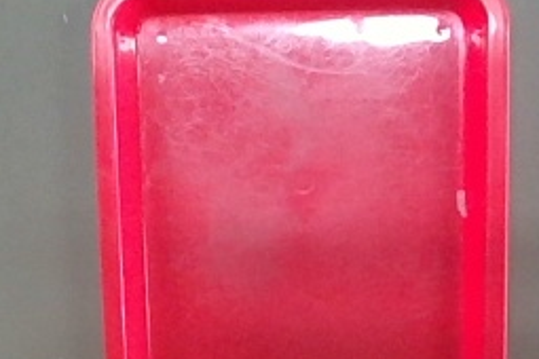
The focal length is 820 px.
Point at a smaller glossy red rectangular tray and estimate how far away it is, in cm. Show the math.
Pixel: (305, 121)
Edge pixels: (102, 220), (506, 220)
Span in pixels = 506 − 102 = 404 px
Physical span ≈ 26.2 cm
Depth = focal length × physical span ÷ span in pixels = 820 × 26.2 ÷ 404 = 53.2 cm
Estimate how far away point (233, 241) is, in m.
0.56
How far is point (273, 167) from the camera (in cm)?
55.6
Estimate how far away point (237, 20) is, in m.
0.55
